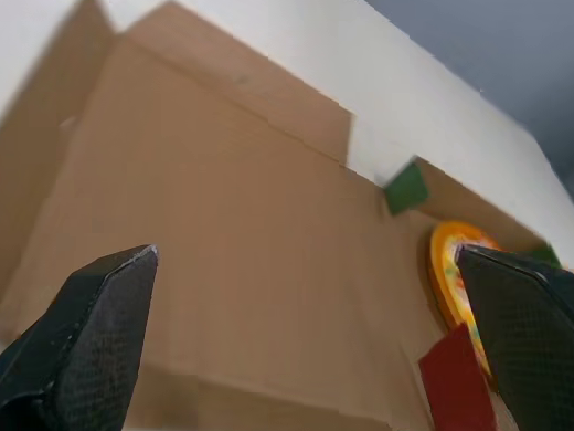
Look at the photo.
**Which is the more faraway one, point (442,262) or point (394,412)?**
Point (442,262).

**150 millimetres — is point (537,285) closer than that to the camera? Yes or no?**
Yes.

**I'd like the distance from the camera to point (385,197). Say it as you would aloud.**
Three hundred ninety millimetres.

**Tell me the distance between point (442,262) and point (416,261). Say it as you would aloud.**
Twenty-one millimetres.

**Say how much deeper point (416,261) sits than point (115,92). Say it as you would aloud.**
One hundred twenty-four millimetres.

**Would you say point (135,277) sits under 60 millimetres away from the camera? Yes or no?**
No.

